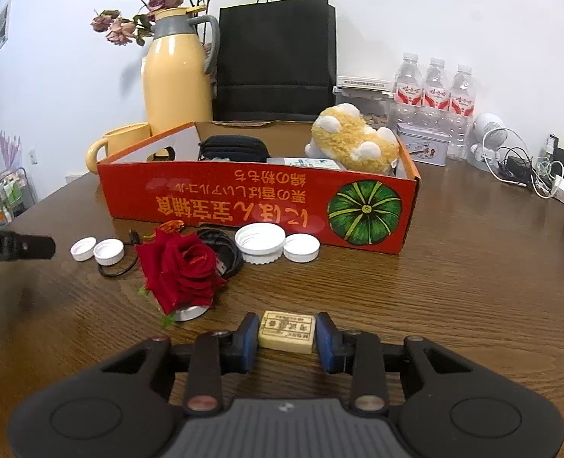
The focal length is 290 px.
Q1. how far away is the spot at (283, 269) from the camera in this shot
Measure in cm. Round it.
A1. 22

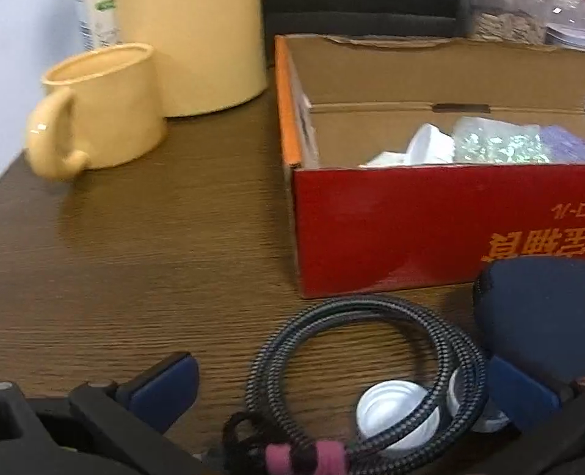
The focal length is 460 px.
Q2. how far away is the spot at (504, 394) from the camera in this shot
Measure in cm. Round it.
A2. 12

